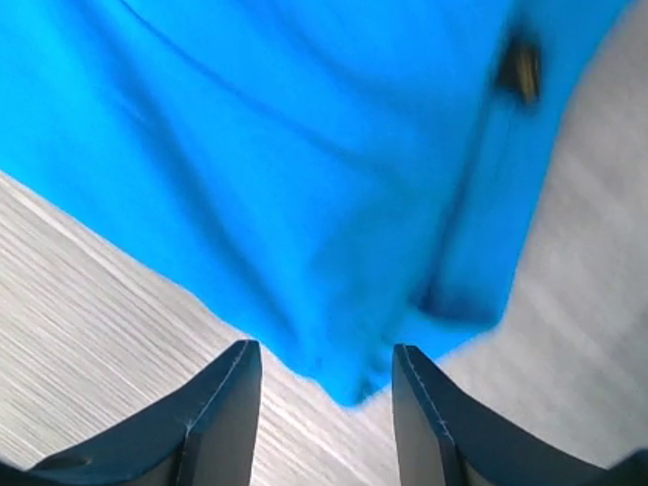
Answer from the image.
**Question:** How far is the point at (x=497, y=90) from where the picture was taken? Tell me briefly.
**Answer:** Approximately 164 mm.

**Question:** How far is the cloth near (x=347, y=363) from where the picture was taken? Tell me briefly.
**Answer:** Approximately 195 mm.

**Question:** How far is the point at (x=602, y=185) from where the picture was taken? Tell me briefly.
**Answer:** Approximately 171 mm.

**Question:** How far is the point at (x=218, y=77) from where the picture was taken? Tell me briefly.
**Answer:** Approximately 171 mm.

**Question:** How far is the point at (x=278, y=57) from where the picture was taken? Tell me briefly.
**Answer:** Approximately 167 mm.

